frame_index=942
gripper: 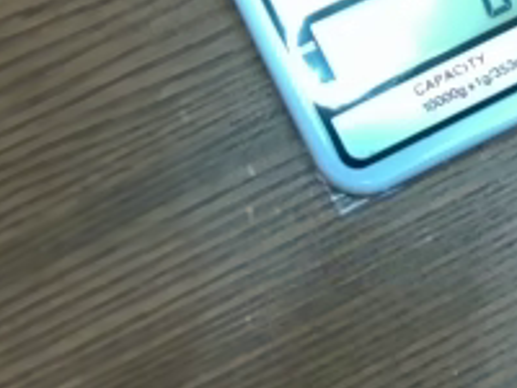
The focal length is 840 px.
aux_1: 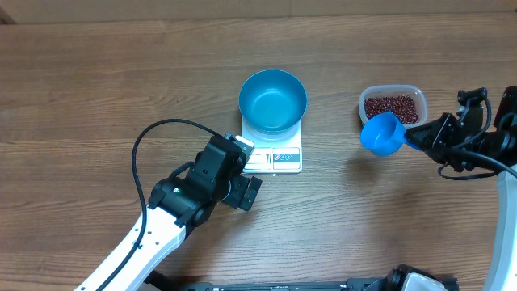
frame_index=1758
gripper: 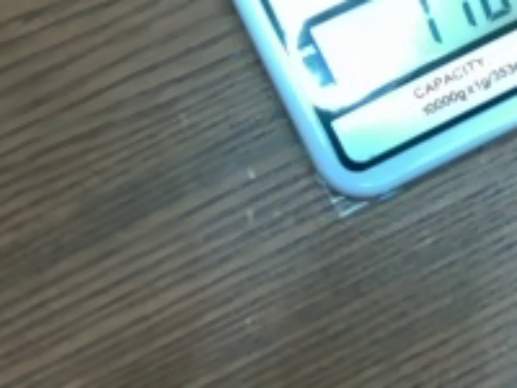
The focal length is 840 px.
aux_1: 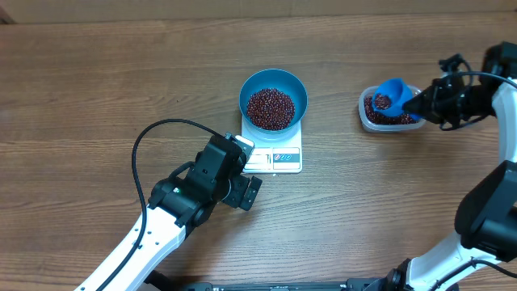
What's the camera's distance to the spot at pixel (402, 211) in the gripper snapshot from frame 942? 8.4 inches.
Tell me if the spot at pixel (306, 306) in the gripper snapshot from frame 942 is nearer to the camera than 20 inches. Yes.
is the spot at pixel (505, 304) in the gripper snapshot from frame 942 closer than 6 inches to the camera No.
